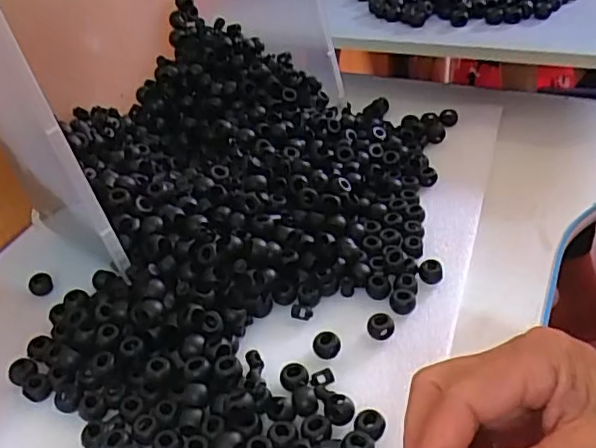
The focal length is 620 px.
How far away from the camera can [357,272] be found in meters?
0.443

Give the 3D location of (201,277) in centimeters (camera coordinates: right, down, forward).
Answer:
(-6.6, 3.6, 42.1)

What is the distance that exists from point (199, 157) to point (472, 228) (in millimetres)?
239

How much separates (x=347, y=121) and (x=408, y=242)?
174mm

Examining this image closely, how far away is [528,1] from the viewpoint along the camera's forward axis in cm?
64.3

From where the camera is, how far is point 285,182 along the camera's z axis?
48.9cm

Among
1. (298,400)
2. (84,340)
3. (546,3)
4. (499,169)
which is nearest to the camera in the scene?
(298,400)

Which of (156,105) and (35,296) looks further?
(156,105)

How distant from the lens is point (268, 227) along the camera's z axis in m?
0.453

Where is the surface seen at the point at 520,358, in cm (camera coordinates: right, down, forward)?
(9.3, 5.6, 25.8)

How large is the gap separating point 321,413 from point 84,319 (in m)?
0.177

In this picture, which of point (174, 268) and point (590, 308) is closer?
point (174, 268)

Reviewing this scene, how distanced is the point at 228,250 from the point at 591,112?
0.412 meters

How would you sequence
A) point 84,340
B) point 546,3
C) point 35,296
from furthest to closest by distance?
point 546,3, point 35,296, point 84,340

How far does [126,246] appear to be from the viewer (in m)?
0.437

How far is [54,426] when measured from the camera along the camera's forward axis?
1.256 feet

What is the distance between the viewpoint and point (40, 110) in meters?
0.370

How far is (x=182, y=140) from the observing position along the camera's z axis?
566 mm

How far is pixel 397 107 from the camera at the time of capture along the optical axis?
2.051ft

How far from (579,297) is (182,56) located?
783 mm

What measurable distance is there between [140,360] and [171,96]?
0.948ft

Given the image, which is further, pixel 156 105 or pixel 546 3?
pixel 546 3

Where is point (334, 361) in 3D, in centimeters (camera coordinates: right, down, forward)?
(2.4, 8.9, 39.8)
